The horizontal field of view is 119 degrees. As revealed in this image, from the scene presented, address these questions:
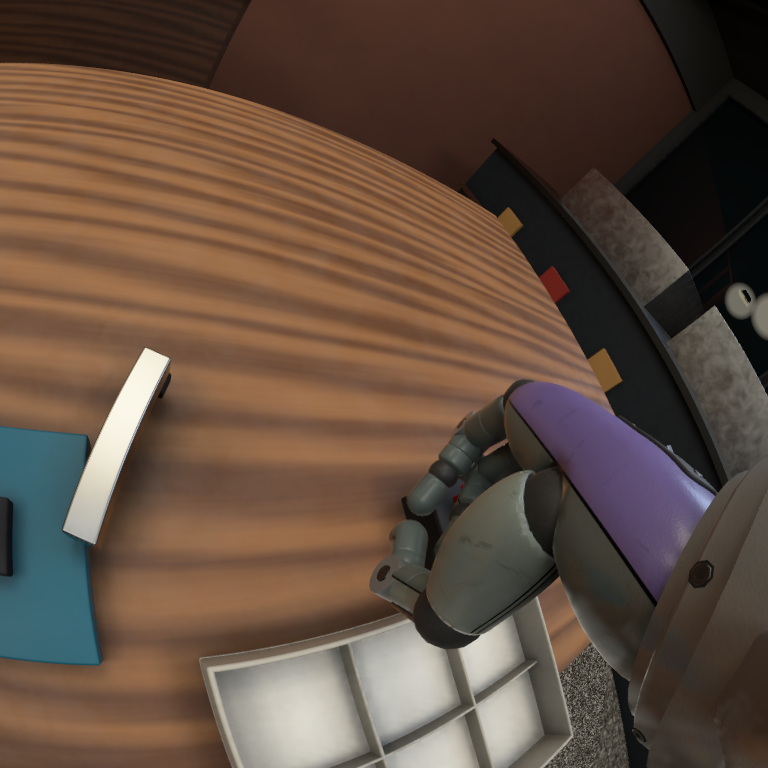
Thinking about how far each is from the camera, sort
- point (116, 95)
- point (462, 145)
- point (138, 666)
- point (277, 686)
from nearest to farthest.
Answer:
1. point (138, 666)
2. point (277, 686)
3. point (116, 95)
4. point (462, 145)

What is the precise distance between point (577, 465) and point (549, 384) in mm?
46

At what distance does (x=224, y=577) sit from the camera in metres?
0.201

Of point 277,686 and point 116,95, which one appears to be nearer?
point 277,686

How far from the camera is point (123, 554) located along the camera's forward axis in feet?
0.560

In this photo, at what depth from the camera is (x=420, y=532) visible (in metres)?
0.139

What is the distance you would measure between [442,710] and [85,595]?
264 millimetres

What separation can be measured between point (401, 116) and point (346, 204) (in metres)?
2.967

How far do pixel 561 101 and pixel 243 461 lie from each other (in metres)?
4.203

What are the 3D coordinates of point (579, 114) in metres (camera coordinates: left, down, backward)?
(-2.059, -2.838, -2.792)

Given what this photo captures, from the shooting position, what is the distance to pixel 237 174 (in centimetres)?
44.1

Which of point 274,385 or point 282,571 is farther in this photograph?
point 274,385

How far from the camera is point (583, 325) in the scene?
1.807 metres

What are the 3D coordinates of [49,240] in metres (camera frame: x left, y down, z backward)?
(0.315, -0.135, -0.229)

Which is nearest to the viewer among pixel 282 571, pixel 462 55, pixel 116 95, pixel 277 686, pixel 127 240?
pixel 277 686

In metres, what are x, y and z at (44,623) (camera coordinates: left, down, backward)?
(0.181, 0.128, -0.107)

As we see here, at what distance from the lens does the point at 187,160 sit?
39.9cm

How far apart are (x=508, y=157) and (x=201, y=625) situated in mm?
2860

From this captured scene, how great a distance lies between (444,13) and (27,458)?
3.469 meters

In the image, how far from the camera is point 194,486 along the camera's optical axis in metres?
0.222

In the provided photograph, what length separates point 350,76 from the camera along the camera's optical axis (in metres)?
2.250

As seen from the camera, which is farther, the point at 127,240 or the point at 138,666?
the point at 127,240

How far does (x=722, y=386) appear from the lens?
4.343 feet
